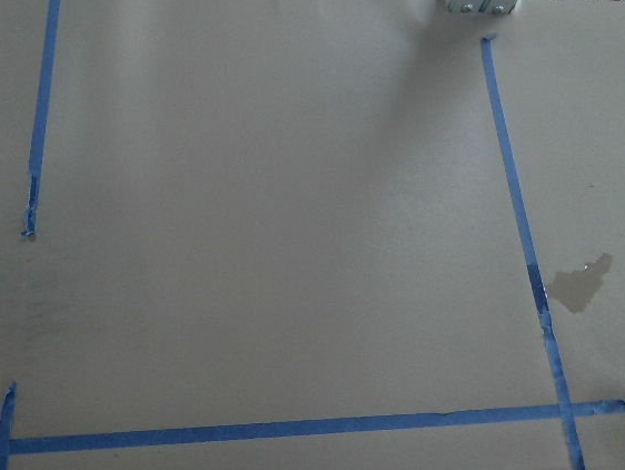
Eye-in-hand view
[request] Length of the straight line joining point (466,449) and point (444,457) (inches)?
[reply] Straight line: 0.7 inches.
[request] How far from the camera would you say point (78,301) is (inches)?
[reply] 14.7 inches or so.
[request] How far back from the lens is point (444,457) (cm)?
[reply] About 36.8 centimeters.
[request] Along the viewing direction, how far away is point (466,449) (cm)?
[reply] 37.1 centimeters from the camera.
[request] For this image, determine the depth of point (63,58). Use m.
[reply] About 0.442 meters.
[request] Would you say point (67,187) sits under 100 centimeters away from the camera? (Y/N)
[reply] Y
